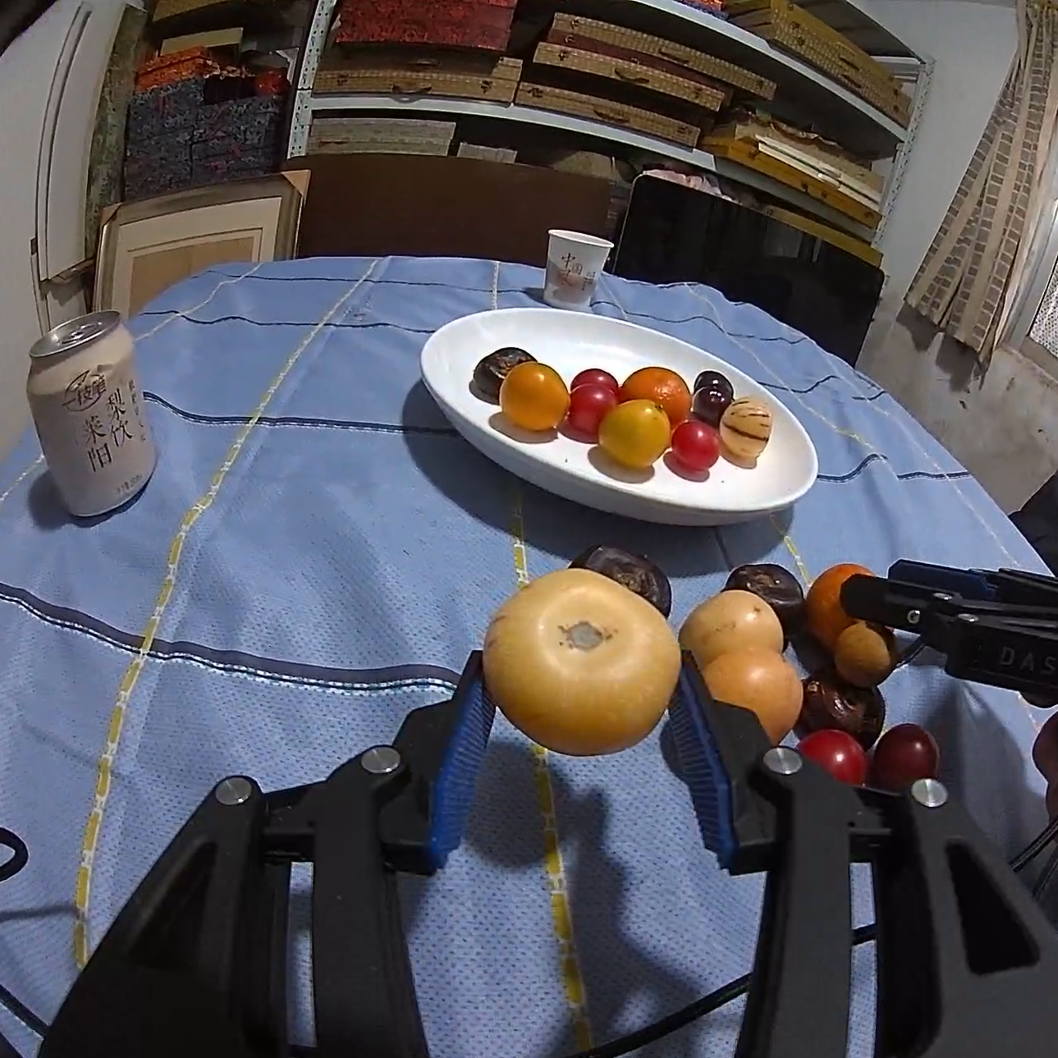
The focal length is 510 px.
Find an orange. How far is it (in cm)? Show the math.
Pixel: (652, 383)
Edge pixels: (628, 377), (690, 408)
Size in the image = sqrt((690 - 628)^2 + (408 - 377)^2) = 69 px
Physical size: about 4.2 cm
Depth = focal length * physical size / size in the image = 510 * 4.2 / 69 = 31.0 cm
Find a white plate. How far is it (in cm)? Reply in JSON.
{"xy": [575, 342], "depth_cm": 38.1}
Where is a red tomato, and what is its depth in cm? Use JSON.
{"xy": [835, 750], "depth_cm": 14.6}
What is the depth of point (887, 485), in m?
0.343
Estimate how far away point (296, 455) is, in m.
0.233
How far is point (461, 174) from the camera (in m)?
1.023
